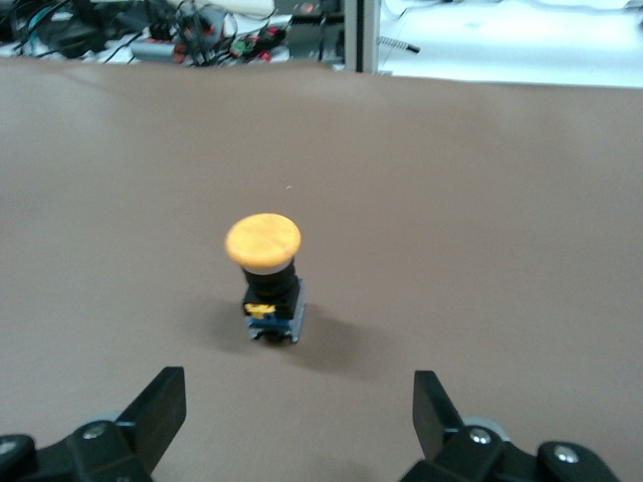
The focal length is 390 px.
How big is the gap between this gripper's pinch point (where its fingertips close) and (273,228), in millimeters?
81

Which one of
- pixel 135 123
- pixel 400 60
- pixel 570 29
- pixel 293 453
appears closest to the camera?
pixel 293 453

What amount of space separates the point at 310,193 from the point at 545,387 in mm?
231

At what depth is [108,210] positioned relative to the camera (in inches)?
13.76

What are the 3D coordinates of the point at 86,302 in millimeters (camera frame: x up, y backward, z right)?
(-40, -269, -166)

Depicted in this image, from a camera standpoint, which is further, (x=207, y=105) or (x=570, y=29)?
(x=570, y=29)

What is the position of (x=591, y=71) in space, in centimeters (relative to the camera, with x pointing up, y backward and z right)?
(24.8, -55.0, 38.0)

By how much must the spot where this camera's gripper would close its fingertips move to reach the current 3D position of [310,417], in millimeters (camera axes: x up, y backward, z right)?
(-28, -40, 3)

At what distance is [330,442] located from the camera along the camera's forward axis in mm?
194

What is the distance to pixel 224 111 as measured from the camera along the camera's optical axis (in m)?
0.490

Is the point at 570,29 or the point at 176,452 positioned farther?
the point at 570,29

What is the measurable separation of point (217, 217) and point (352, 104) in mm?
249

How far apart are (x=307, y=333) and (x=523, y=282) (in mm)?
151

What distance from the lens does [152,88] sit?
0.567 meters

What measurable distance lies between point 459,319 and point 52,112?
22.68 inches

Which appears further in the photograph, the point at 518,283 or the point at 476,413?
the point at 518,283

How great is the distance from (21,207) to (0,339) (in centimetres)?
16.3

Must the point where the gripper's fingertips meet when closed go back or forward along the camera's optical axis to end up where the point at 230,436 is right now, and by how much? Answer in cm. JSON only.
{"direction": "forward", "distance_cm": 3.4}

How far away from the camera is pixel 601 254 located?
27.9 cm

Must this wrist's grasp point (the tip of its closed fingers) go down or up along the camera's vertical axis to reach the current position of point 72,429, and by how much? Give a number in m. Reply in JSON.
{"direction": "down", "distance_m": 0.035}

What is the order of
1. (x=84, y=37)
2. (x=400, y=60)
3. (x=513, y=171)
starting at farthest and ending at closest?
(x=84, y=37) > (x=400, y=60) > (x=513, y=171)

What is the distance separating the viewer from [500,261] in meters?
0.279

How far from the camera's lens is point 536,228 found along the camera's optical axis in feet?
0.994

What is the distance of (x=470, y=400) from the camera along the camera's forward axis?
0.206 metres

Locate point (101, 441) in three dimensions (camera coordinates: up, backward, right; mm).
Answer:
(-51, -101, -58)

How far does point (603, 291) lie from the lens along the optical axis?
0.835 ft

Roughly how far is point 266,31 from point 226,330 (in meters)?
0.644
